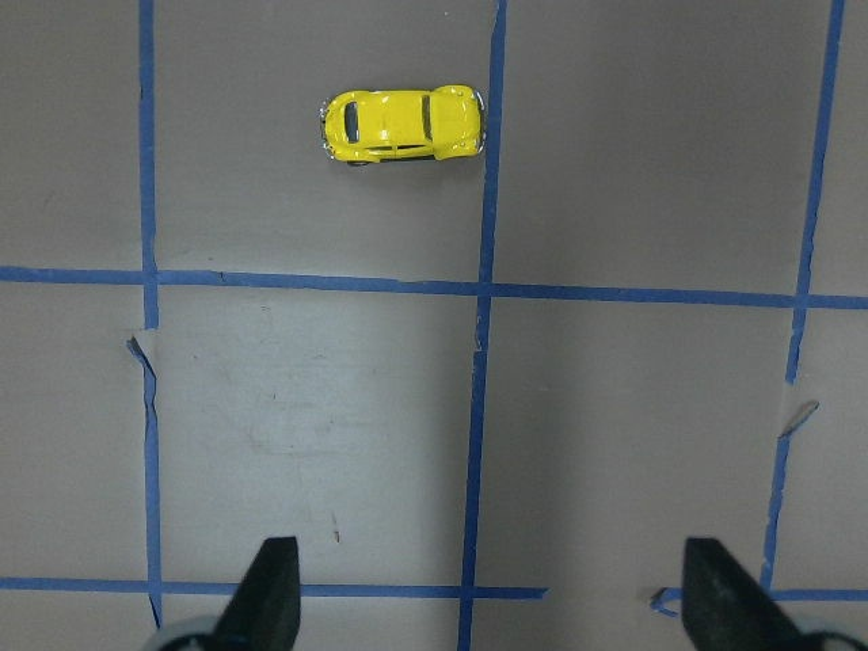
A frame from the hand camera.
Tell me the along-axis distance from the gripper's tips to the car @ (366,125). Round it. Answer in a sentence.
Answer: Measured along the approach axis, the fingertips are short of the car @ (366,125) by 27 centimeters.
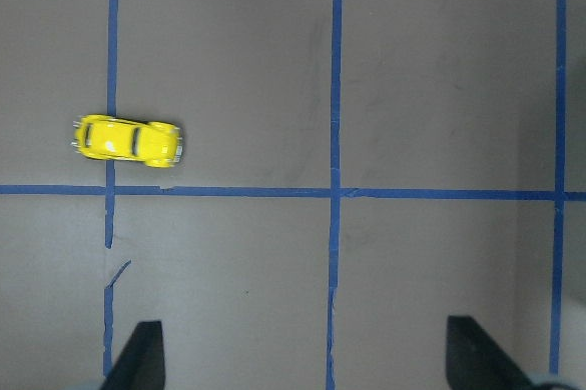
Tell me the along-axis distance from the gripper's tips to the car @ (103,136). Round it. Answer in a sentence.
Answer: Measured along the approach axis, the fingertips are short of the car @ (103,136) by 33 centimeters.
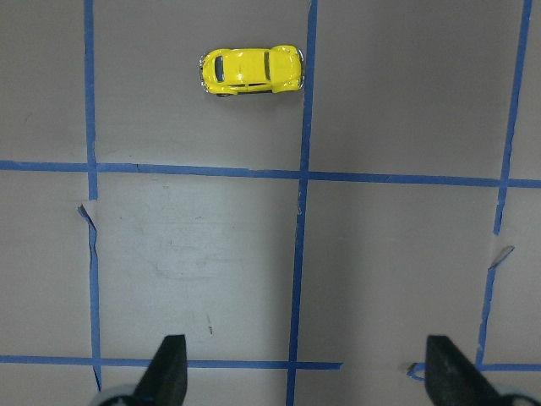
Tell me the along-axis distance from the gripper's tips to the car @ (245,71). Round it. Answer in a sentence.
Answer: Measured along the approach axis, the fingertips are short of the car @ (245,71) by 27 centimeters.
